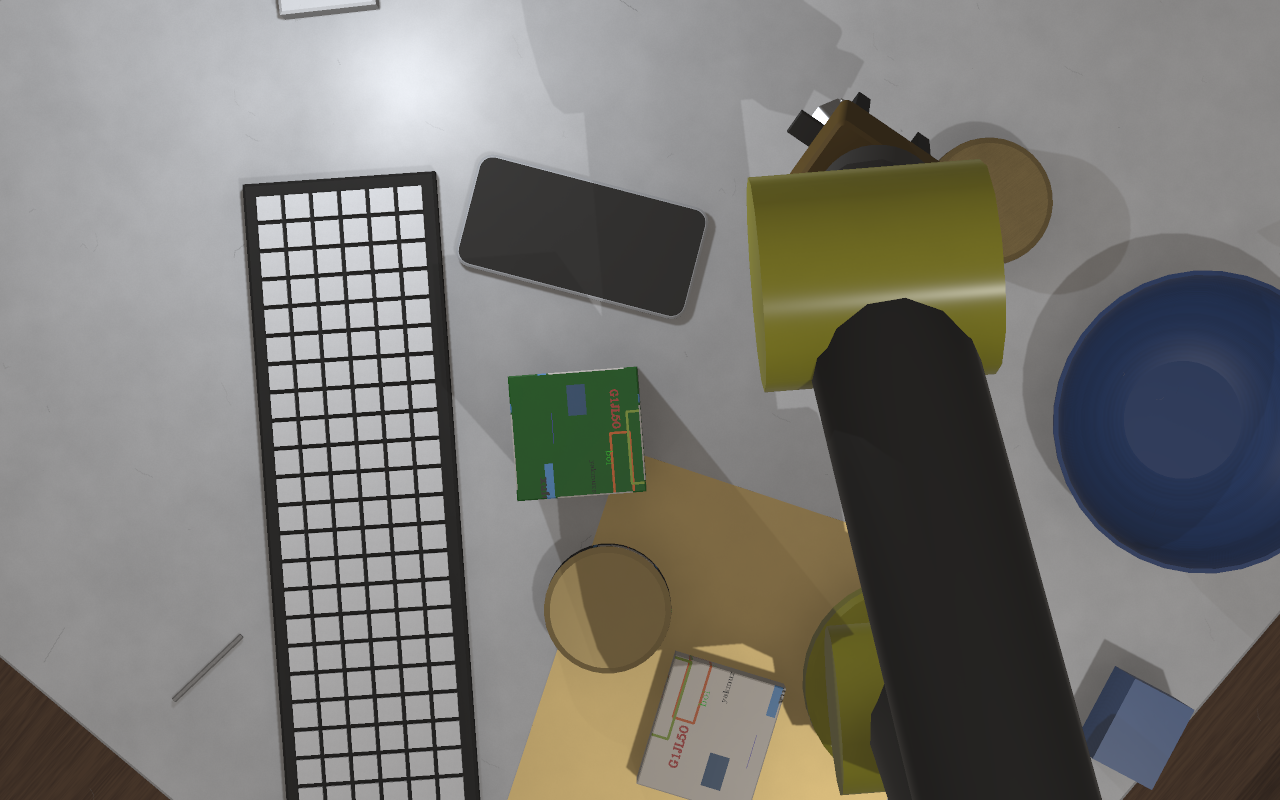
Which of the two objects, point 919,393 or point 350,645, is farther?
point 350,645

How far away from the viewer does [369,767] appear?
159.3 cm

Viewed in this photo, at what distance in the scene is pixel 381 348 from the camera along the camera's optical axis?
5.215ft

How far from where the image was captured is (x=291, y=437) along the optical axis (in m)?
1.590

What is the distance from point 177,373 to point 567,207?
0.288 metres

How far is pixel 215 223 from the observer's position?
1605 mm

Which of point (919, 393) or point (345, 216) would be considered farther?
point (345, 216)

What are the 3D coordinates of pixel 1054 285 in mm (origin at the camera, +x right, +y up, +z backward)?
(281, 78, -1605)

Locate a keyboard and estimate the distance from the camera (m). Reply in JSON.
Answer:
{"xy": [361, 488], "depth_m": 1.594}

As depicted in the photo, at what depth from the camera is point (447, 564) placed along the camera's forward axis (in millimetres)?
1591

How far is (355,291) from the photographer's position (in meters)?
1.589

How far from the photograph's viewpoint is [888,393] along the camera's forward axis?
111.4 centimetres

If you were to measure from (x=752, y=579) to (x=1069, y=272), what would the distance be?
29.9 centimetres

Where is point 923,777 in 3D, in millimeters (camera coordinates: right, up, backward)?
(127, -169, -1057)

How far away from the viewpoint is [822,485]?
1607mm

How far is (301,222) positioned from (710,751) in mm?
448

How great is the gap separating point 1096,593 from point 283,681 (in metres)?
0.554

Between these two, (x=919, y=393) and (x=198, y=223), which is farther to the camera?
(x=198, y=223)
